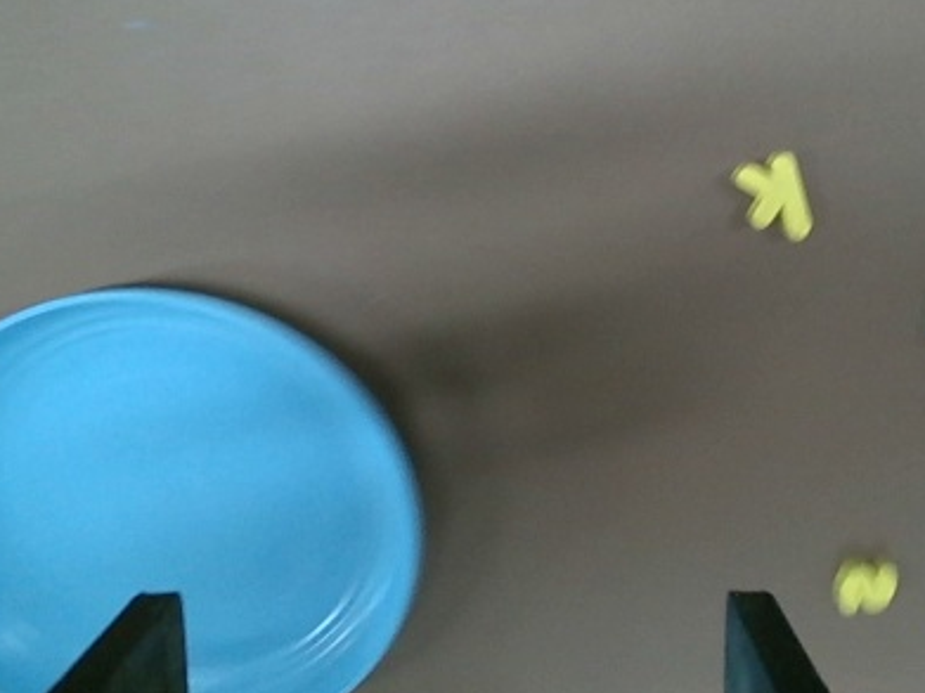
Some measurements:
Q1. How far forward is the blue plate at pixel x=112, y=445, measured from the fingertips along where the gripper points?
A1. The blue plate at pixel x=112, y=445: 19 cm.

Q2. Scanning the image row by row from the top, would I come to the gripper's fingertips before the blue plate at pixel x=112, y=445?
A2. No.

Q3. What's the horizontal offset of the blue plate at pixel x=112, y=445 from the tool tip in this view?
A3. That's 15 cm to the left.

